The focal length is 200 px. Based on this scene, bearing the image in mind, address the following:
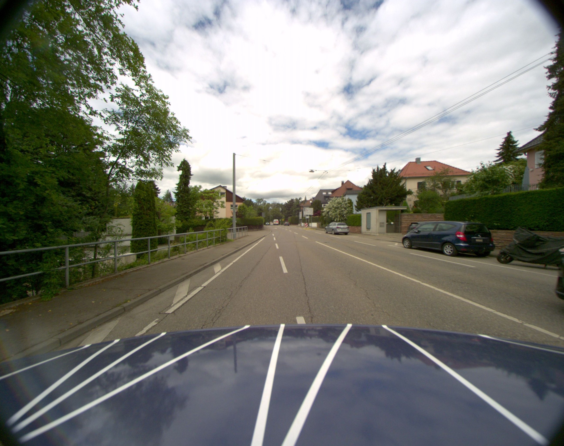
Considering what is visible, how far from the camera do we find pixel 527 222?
29.3 ft

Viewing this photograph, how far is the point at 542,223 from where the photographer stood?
8.45 meters

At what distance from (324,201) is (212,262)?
60.5 metres

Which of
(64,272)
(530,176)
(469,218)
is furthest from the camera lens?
(530,176)

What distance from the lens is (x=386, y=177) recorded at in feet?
94.9

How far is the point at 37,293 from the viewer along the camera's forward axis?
4.76 m

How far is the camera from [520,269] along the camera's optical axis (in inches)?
278

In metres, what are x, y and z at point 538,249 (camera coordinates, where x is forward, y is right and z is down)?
(6.52, 8.41, 0.80)

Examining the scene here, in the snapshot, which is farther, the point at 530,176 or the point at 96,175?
the point at 530,176

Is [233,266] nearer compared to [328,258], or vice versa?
[233,266]

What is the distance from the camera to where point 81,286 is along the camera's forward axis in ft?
17.9

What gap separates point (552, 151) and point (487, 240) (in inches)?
248

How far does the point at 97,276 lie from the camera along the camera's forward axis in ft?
19.7

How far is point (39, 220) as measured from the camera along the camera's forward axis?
13.8 ft

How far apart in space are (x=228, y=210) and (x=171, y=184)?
36321 millimetres

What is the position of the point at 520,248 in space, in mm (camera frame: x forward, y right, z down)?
(6790, 8129, 793)

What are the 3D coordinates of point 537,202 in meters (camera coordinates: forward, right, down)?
(8.55, 10.96, -0.96)

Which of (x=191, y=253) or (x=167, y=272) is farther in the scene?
(x=191, y=253)

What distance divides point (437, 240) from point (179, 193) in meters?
30.4

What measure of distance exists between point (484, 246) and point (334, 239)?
1097 centimetres

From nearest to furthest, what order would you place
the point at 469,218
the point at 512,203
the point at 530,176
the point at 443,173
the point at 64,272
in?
1. the point at 64,272
2. the point at 512,203
3. the point at 469,218
4. the point at 530,176
5. the point at 443,173

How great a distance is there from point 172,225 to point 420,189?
32.5 metres

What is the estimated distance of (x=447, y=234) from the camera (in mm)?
8937
